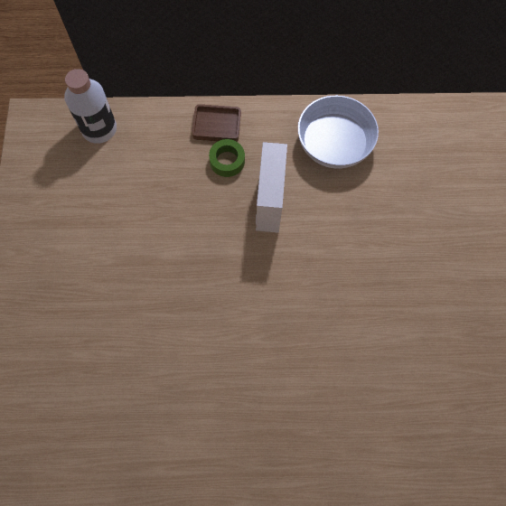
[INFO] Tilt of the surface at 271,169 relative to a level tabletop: 0°
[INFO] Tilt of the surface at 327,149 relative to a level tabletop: 0°
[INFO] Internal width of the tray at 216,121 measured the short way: 4.8 centimetres
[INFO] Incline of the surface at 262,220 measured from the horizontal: 90°
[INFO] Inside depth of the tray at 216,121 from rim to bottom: 0.8 centimetres
